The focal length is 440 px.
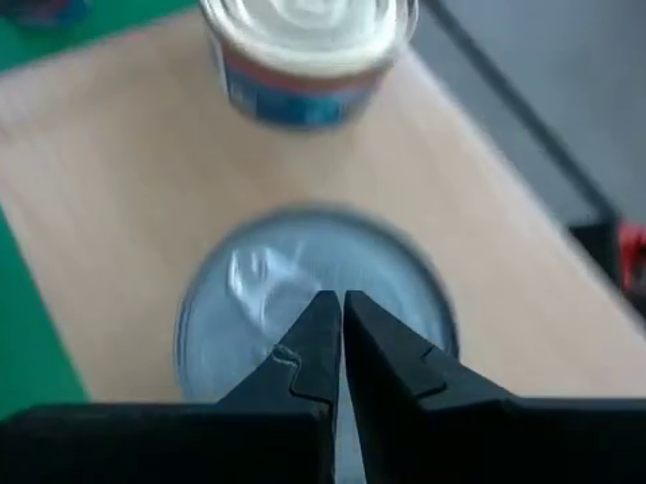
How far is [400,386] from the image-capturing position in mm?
64

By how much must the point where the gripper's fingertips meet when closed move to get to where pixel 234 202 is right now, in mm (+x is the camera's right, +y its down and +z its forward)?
(-42, -34, 65)

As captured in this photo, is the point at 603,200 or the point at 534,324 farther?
the point at 603,200

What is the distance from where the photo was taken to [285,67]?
151mm

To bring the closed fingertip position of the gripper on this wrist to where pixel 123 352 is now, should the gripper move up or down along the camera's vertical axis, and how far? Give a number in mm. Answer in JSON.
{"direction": "down", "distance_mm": 21}

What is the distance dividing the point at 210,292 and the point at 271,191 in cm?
6.4

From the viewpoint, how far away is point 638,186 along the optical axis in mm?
1509

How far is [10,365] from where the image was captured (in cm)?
26.9

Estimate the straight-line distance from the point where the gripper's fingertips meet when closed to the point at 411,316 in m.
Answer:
0.032

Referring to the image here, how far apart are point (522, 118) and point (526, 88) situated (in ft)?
0.471

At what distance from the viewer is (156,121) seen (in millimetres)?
182

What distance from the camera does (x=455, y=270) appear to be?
7.10 inches

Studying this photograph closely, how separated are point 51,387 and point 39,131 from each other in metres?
0.178

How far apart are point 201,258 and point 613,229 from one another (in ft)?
3.312

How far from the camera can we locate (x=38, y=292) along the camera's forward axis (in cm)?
15.1

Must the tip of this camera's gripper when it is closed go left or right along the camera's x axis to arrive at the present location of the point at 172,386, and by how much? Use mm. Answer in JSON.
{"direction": "left", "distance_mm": 58}

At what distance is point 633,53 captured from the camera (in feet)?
5.702

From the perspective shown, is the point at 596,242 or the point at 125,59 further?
the point at 596,242

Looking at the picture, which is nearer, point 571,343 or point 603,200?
point 571,343

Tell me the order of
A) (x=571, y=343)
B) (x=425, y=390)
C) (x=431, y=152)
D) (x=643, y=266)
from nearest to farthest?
(x=425, y=390) < (x=571, y=343) < (x=431, y=152) < (x=643, y=266)

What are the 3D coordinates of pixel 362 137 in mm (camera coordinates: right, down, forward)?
(18, -46, 195)

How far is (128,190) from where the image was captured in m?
0.169

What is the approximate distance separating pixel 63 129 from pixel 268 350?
0.423 feet

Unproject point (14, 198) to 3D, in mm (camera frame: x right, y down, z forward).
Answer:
(-117, -17, 160)

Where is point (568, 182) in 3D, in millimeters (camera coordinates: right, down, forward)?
(816, -200, 1477)

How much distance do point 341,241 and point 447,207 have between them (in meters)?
0.072

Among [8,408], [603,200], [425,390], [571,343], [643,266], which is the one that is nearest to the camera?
[425,390]
